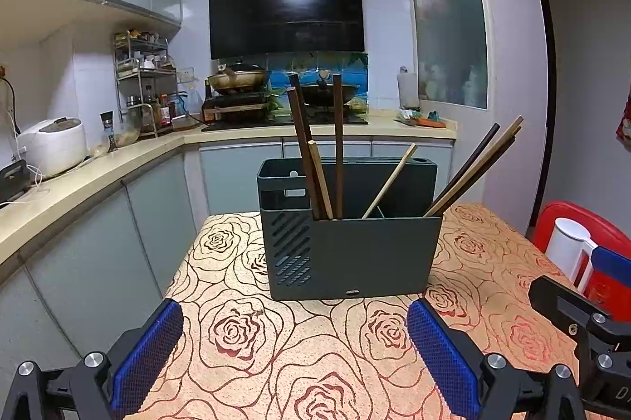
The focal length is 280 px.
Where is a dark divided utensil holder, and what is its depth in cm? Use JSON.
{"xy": [383, 254], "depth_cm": 31.1}
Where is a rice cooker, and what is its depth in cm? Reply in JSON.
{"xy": [62, 142], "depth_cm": 70.3}
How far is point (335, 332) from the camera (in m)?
0.295
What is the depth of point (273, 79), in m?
1.479
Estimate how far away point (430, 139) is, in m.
1.052
